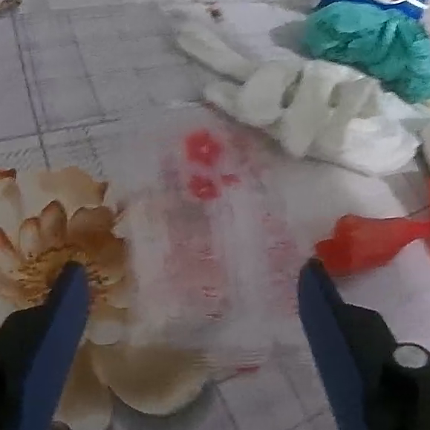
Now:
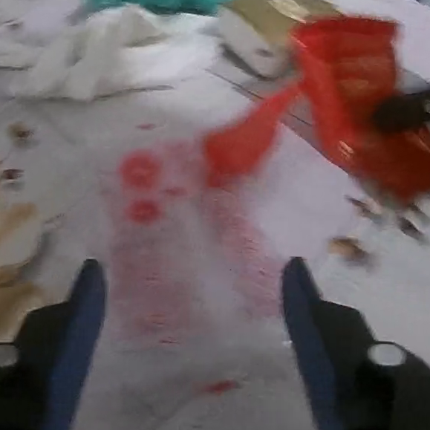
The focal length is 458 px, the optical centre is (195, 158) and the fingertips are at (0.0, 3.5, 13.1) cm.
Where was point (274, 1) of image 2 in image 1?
out of view
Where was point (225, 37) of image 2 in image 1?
[424, 141]
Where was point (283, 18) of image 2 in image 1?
out of view
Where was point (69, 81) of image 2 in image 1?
[283, 125]
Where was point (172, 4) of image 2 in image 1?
[381, 75]
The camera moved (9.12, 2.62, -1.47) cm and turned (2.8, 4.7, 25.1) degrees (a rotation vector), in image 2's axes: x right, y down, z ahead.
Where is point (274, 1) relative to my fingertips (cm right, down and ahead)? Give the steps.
In image 1: out of view, so can't triangulate
Estimated depth ~ 28.8 cm
Right of the camera ~ 5.2 cm
Down from the camera ~ -10.5 cm
Offset = (right, down, depth) - fingertips = (5.2, -10.5, 28.8) - (0.0, 3.5, 13.1) = (5.2, -14.0, 15.7) cm
Between the fingers? no
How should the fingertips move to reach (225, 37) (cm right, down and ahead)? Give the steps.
In image 1: (424, 141)
Lens distortion: too large to triangulate
Estimated depth ~ 29.5 cm
Right of the camera ~ 2.0 cm
Down from the camera ~ -8.0 cm
Offset = (right, down, depth) - fingertips = (2.0, -8.0, 29.5) - (0.0, 3.5, 13.1) = (2.0, -11.5, 16.4) cm
Between the fingers? no
